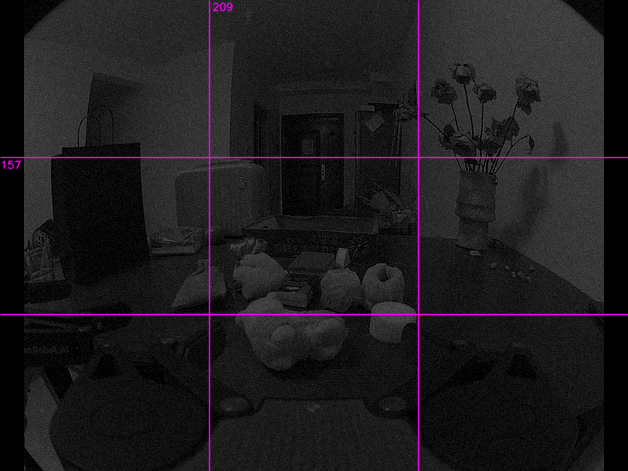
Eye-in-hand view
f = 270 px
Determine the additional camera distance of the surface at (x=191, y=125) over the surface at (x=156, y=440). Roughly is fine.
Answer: It's 2680 mm deeper.
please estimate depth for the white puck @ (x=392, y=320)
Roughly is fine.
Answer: About 306 mm.
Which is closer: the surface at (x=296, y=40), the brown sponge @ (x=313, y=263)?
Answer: The brown sponge @ (x=313, y=263), by the look of it.
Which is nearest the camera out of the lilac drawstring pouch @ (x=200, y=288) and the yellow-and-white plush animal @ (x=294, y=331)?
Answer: I'd say the yellow-and-white plush animal.
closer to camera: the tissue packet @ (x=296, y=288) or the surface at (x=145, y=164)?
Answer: Should be the tissue packet @ (x=296, y=288).
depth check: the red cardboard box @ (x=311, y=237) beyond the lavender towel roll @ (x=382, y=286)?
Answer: Yes
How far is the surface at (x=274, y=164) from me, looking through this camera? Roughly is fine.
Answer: Looks like 4496 mm.
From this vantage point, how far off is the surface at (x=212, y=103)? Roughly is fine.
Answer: Around 2615 mm.
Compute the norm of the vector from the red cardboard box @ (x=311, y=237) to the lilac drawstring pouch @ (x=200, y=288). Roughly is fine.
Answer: I get 294 mm.
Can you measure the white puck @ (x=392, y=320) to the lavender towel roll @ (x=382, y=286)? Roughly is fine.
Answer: That's roughly 66 mm.
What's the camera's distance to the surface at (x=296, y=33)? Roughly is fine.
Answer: Close to 2290 mm.
